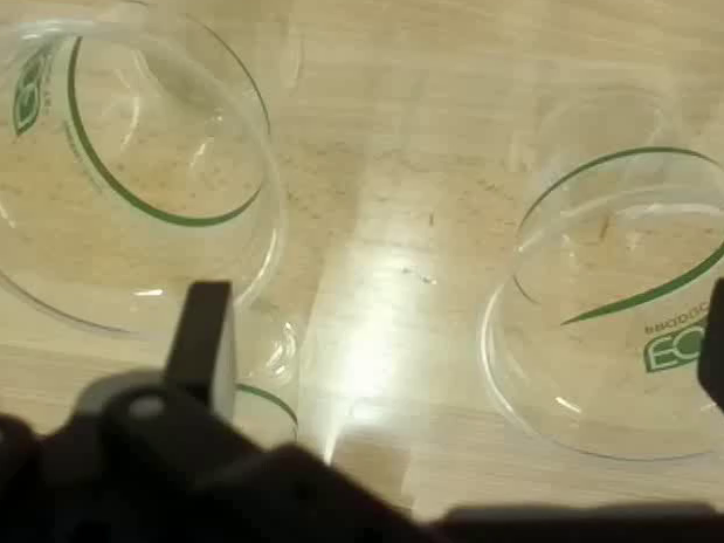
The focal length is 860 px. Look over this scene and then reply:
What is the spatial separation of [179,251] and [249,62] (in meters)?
0.092

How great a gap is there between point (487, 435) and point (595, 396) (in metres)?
0.054

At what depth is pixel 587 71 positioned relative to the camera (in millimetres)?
295

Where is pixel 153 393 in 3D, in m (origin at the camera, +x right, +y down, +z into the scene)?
(-0.027, 0.016, 0.111)

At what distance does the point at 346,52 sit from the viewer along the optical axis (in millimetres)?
300

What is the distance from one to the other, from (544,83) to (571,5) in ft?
0.092

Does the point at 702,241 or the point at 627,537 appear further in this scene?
the point at 702,241

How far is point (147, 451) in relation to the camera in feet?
0.327

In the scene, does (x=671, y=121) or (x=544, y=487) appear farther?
(x=544, y=487)

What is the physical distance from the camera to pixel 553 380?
378 millimetres

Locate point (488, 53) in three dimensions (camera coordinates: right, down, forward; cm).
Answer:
(4.3, -7.5, 29.5)

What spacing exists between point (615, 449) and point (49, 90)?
0.289 meters

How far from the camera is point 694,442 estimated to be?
0.390 m

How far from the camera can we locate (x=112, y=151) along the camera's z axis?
334 mm

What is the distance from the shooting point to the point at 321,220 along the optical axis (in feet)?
1.123

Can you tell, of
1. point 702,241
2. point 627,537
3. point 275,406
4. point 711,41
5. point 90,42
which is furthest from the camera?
point 275,406

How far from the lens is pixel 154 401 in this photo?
109mm

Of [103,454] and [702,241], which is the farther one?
[702,241]

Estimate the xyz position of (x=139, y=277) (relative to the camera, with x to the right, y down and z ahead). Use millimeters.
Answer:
(-96, 3, 369)

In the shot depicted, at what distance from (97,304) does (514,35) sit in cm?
21.3

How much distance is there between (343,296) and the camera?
1.193 feet

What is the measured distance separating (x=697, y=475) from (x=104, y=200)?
294mm

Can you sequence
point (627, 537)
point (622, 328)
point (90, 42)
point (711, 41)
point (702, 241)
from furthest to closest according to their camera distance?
point (622, 328) → point (702, 241) → point (90, 42) → point (711, 41) → point (627, 537)
